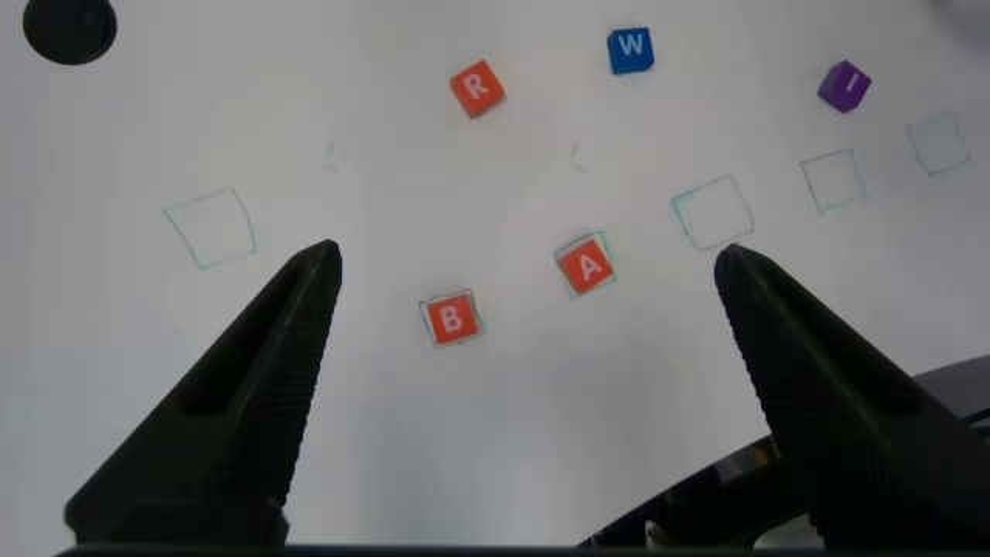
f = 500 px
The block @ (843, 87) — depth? 40.9 centimeters.
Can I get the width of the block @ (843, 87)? 3.4 centimeters.
